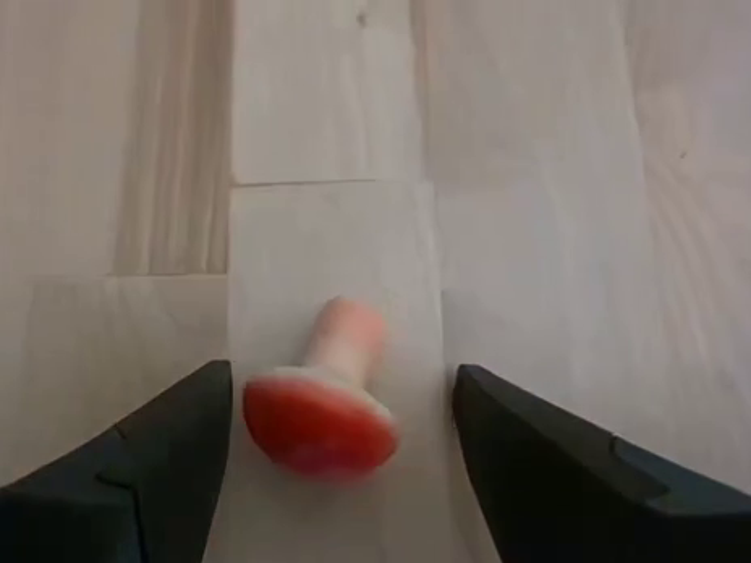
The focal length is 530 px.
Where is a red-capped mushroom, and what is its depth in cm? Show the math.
Location: (321, 426)
Edges: (305, 366), (390, 455)
Span in pixels = √((390 - 305)² + (455 - 366)²) = 123 px
Physical span ≈ 2.2 cm
Distance from the camera = focal length × physical span / span in pixels = 530 × 2.2 / 123 = 9.5 cm
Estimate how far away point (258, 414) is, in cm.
9.3
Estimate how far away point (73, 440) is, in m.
0.112
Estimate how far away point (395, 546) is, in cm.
10.2
